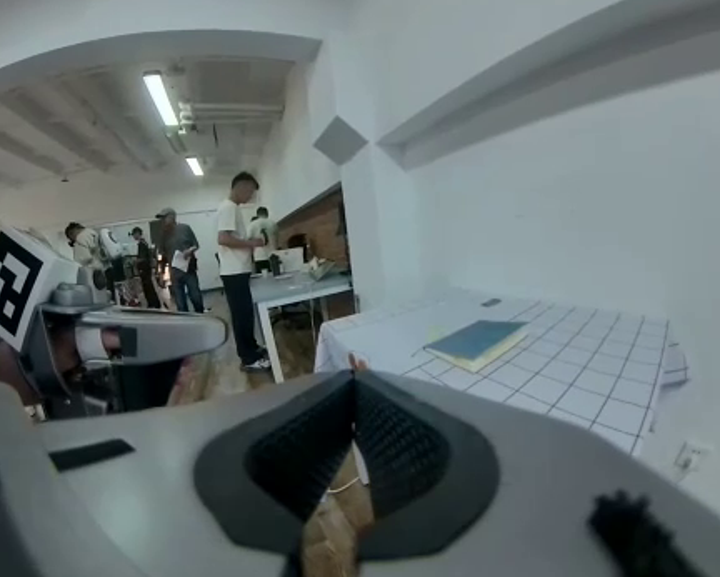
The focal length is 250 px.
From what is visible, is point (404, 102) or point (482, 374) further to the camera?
point (404, 102)

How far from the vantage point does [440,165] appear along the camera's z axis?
0.976 m

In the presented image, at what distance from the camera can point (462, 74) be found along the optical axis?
580 millimetres

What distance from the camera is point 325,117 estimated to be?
1.112 metres

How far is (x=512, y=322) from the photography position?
62.8cm

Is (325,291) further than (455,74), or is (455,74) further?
(325,291)

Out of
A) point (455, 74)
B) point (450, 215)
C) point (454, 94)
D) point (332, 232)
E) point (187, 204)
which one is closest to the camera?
point (455, 74)

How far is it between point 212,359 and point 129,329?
2.795 m

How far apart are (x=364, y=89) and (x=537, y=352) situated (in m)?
1.335

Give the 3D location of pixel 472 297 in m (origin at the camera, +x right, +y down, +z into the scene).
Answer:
(0.418, 0.042, 0.902)

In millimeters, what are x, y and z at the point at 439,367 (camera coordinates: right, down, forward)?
(163, 168, 514)

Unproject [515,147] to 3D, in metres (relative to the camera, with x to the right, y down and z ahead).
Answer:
(0.519, -0.445, 0.666)

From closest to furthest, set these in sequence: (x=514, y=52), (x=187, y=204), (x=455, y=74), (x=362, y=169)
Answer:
(x=514, y=52)
(x=455, y=74)
(x=362, y=169)
(x=187, y=204)

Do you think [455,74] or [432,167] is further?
[432,167]

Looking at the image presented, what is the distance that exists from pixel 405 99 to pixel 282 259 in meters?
1.841

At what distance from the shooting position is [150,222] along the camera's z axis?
15.148ft

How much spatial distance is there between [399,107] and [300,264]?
1.767 metres

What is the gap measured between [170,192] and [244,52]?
5216 mm

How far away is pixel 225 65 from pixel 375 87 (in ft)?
7.984

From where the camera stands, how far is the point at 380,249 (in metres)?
1.215

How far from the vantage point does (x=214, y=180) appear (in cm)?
495.3

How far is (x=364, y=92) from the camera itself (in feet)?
3.420

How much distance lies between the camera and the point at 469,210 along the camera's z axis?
918 mm
